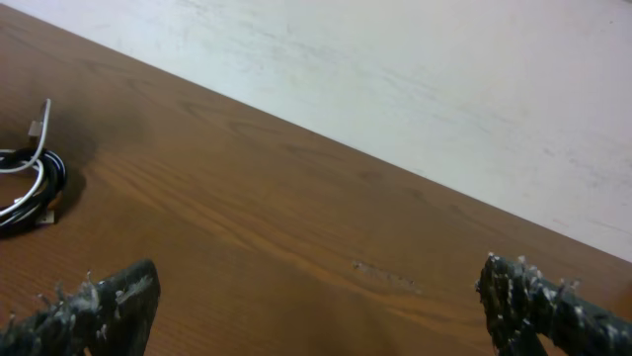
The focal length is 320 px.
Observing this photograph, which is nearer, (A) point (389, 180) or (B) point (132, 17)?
(A) point (389, 180)

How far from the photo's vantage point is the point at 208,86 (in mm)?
631

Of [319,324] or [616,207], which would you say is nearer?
[319,324]

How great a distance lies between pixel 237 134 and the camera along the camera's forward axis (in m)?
0.51

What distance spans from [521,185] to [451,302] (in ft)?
1.09

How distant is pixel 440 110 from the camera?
1.788 feet

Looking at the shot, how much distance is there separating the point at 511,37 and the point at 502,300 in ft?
1.72

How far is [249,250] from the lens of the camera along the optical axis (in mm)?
322

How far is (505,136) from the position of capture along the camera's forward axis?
0.54m

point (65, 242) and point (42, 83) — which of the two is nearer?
point (65, 242)

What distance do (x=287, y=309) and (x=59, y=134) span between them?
33.8 cm

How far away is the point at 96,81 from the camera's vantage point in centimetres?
51.3

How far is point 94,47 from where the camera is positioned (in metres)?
0.62

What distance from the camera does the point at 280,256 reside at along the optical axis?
328 mm

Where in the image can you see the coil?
(29,183)

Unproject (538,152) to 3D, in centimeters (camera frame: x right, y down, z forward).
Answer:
(38.2, -4.0, 53.8)

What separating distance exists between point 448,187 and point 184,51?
566 millimetres

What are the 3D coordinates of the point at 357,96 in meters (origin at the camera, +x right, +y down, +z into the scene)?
(0.079, -0.142, 0.568)
